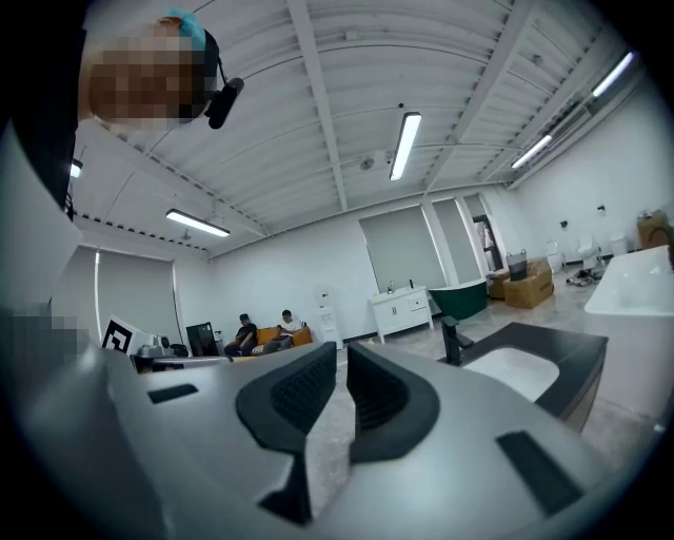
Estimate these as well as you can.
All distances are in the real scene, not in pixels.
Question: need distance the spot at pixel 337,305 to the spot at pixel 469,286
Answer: Roughly 251 cm.

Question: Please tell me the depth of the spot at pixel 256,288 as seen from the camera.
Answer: Roughly 335 cm.

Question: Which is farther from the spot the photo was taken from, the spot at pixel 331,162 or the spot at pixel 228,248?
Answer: The spot at pixel 228,248.

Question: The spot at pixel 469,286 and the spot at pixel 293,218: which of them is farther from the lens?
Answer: The spot at pixel 293,218.

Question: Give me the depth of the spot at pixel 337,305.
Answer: Roughly 316 cm.

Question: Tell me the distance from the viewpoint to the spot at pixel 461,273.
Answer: Roughly 307 cm.

